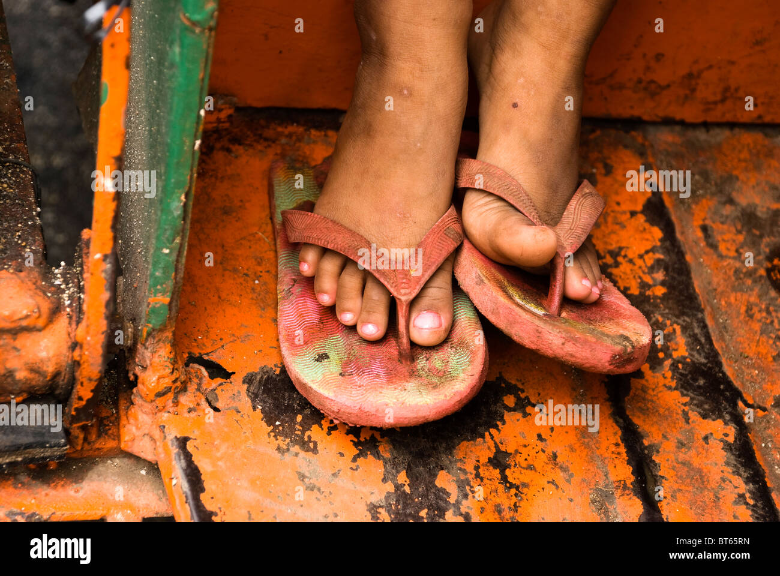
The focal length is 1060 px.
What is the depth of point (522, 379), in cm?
50.6
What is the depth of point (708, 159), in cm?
62.1
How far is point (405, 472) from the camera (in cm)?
46.3
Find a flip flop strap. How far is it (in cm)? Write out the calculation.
Position in the image: (364, 248)
Edges: (286, 231), (444, 259)
Apparent size = √((444 - 286)² + (259 - 231)²) = 160 px
Real size ≈ 7.3 cm
Depth = focal length · real size / apparent size = 1060 · 7.3 / 160 = 48.4 cm
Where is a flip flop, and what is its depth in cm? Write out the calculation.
Position in the image: (340, 347)
Edges: (270, 173), (441, 417)
Apparent size = √((441 - 270)² + (417 - 173)²) = 298 px
Real size ≈ 13.2 cm
Depth = focal length · real size / apparent size = 1060 · 13.2 / 298 = 47.0 cm
